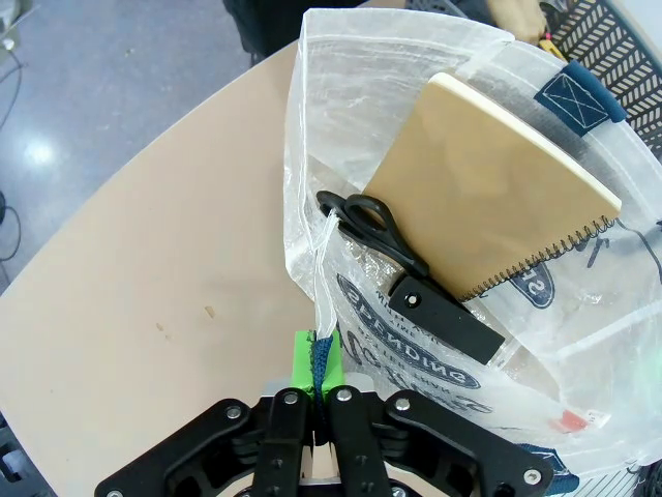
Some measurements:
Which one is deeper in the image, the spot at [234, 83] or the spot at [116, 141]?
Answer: the spot at [116, 141]
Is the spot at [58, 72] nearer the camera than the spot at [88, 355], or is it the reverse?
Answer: the spot at [88, 355]
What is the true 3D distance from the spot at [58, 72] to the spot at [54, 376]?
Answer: approx. 179.9 cm
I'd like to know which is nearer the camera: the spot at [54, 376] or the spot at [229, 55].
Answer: the spot at [54, 376]
